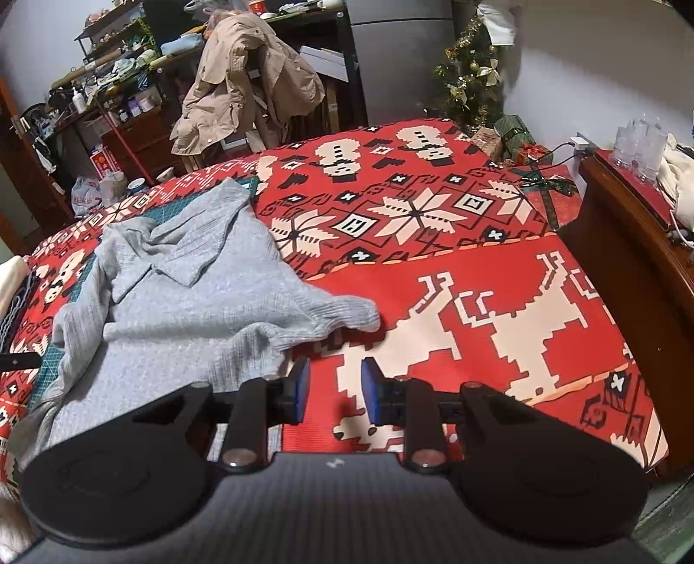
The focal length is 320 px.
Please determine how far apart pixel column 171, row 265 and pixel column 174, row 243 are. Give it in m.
Around 0.05 m
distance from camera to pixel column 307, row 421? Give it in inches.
Around 8 in
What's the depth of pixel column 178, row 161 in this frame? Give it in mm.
Around 1737 mm
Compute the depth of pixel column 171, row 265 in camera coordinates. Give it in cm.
Around 32 cm
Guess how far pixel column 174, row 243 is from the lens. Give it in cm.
Around 36 cm
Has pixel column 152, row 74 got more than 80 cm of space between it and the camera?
Yes
